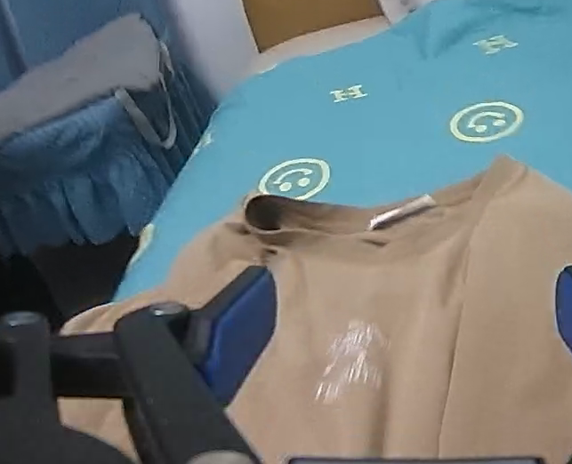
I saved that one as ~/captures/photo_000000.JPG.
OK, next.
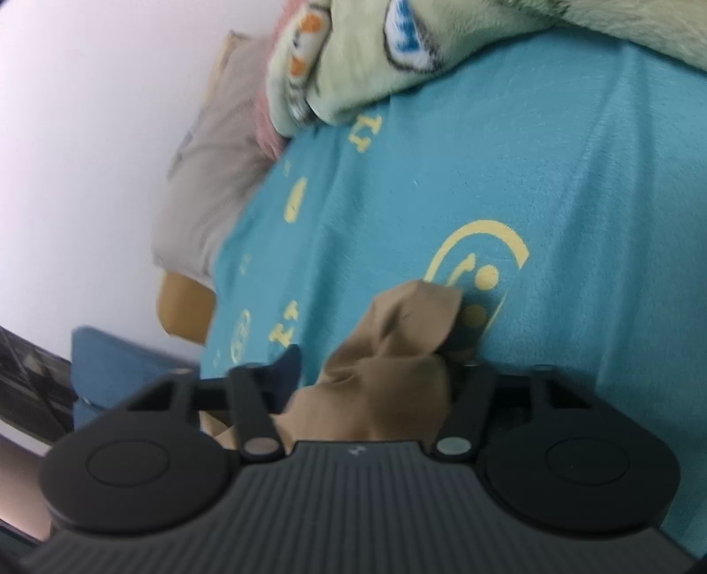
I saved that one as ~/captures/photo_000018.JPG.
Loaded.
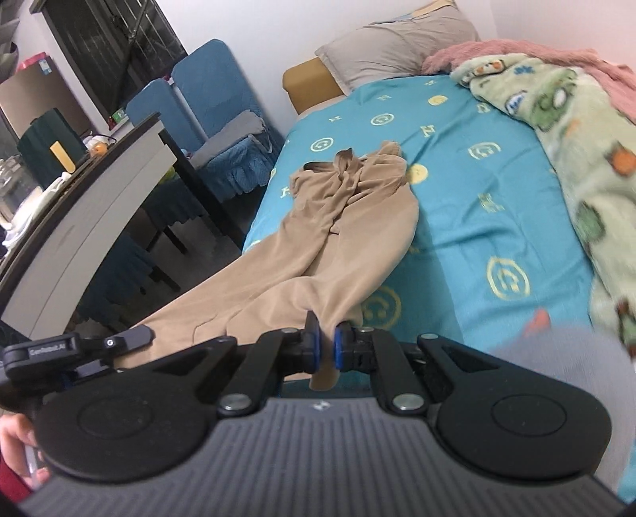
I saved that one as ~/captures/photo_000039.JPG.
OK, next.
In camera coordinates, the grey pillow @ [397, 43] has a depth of 38 inches.
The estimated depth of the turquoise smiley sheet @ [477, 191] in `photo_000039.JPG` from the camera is 19 inches.
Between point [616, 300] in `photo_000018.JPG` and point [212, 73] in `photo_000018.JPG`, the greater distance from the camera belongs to point [212, 73] in `photo_000018.JPG`.
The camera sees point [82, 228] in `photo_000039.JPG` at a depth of 21 inches.
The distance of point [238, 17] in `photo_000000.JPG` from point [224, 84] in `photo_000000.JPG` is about 6 inches.
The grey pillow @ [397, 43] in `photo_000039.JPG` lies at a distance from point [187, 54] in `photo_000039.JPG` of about 43 inches.
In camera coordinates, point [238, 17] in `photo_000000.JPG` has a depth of 50 inches.
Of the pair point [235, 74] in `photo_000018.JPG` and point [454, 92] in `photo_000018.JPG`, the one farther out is point [235, 74] in `photo_000018.JPG`.
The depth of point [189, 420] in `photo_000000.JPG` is 3 inches.
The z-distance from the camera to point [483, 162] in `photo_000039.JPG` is 21 inches.
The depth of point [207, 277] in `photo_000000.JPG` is 21 inches.
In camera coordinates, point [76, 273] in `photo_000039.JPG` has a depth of 20 inches.
